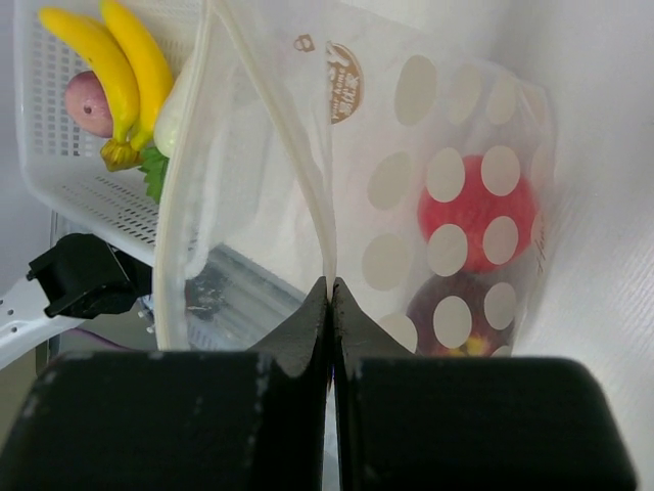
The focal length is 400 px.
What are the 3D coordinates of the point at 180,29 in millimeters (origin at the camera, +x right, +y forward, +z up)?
(-144, 413, 211)

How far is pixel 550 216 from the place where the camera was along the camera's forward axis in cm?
27.8

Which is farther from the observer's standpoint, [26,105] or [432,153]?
[26,105]

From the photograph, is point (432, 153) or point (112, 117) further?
point (112, 117)

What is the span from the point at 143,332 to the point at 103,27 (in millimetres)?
406

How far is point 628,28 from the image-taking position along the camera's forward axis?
242 mm

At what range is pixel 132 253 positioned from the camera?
1.239 ft

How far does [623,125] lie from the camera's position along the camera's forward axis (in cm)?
24.9

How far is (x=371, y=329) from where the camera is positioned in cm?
9.5

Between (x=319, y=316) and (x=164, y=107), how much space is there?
36.1cm

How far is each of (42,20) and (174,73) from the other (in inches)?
5.63

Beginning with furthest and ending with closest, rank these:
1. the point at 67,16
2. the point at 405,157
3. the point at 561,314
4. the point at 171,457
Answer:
the point at 67,16 > the point at 561,314 > the point at 405,157 > the point at 171,457

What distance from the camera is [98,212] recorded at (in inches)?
16.76

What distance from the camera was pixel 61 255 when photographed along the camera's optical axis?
420mm

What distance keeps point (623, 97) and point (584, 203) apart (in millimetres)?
72

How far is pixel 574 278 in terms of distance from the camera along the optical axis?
0.280m

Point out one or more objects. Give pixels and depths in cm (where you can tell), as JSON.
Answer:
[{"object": "pinkish round fruit", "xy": [86, 103], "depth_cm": 44.0}, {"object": "dark red-purple fruit", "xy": [460, 318]}, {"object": "zipper", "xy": [306, 184]}, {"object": "red apple", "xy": [473, 211], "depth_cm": 23.1}]

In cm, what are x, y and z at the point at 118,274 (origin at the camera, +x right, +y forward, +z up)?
(-21.7, 42.4, -4.8)
